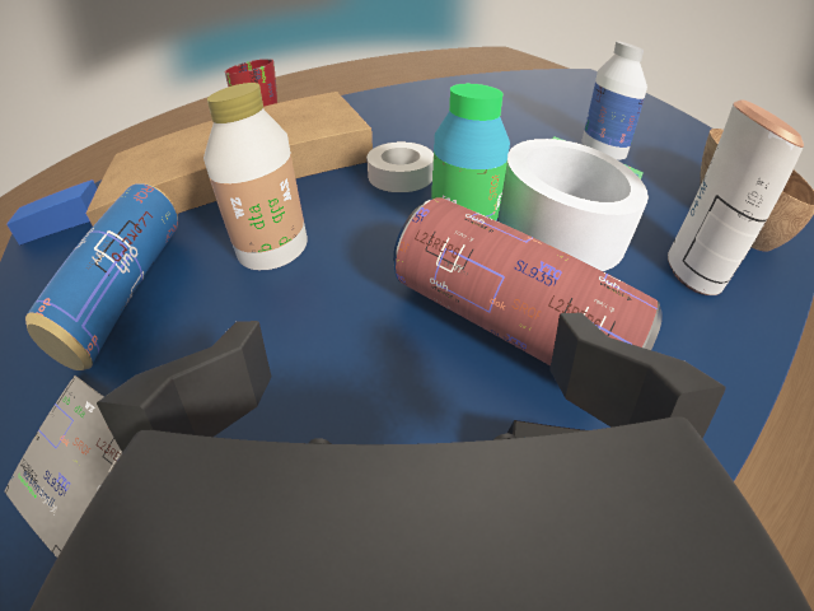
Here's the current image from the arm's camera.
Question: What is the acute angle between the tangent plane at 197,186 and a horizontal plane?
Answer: 90°

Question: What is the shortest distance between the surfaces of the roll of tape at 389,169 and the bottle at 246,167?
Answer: 7 cm

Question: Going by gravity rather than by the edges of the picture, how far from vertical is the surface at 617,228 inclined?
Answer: 0°

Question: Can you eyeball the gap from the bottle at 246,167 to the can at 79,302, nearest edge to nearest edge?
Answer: 5 cm

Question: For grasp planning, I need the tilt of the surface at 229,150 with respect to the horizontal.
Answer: 60°

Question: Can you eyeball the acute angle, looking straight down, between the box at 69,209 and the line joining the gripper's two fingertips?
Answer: 10°

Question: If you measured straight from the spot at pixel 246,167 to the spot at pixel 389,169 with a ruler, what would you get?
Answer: 13 cm

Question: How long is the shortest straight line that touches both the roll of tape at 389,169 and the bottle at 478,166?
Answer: 3 cm

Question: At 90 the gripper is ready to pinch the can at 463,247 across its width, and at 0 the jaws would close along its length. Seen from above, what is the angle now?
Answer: 38°

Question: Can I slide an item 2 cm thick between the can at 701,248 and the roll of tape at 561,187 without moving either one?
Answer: yes

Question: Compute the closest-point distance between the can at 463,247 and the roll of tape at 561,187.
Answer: 3 cm

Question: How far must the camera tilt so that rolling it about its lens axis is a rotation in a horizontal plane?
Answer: 42°

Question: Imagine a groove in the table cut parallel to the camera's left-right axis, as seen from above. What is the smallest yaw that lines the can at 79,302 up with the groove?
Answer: 85°

